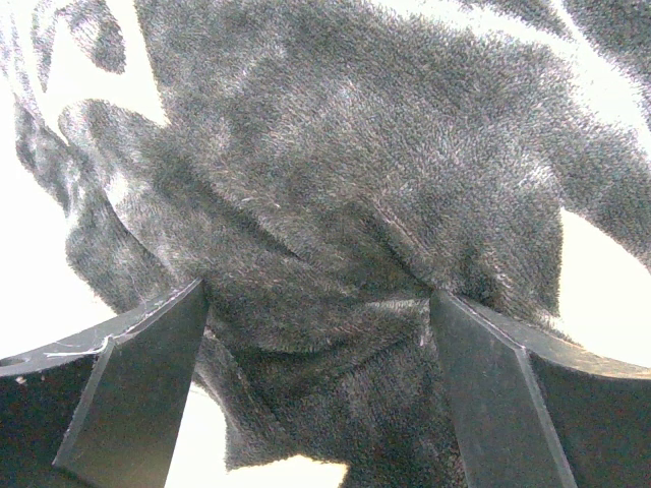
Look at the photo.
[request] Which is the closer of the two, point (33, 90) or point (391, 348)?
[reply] point (391, 348)
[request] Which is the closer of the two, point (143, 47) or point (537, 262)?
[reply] point (537, 262)
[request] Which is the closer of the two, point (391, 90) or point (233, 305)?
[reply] point (391, 90)
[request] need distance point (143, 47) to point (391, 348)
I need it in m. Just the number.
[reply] 0.151
